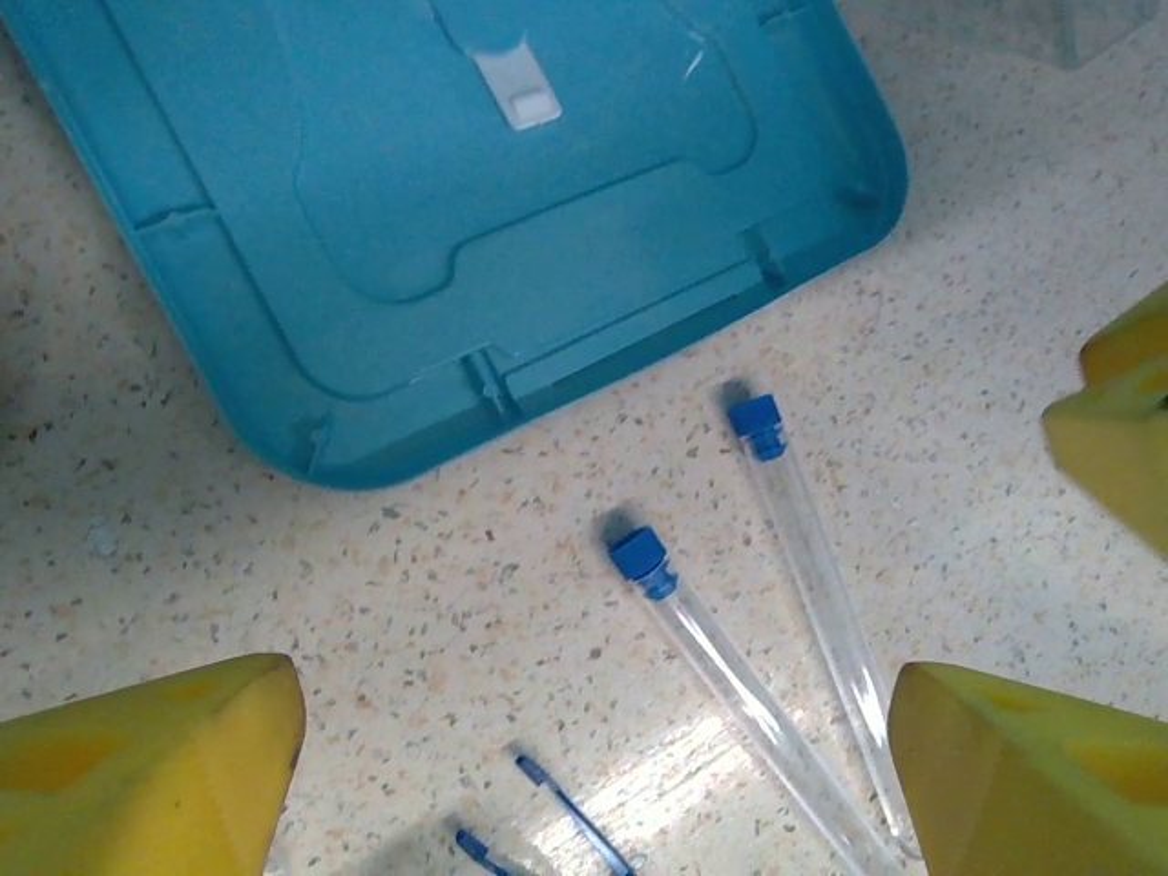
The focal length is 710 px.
[request] If a horizontal line swept down the image from its top edge, which would it touch first, the blue cap near [756, 420] or the lid near [415, 219]?
[reply] The lid.
[request] If this picture were rotated 180 degrees, would the blue cap near [756, 420] end up to the left or right of the lid near [415, 219]?
[reply] Left.
[request] Suppose a toss meant for the lid near [415, 219] hit the blue cap near [756, 420] instead. Did it go wide to the right or left of the target, as seen by the camera?
[reply] Right.
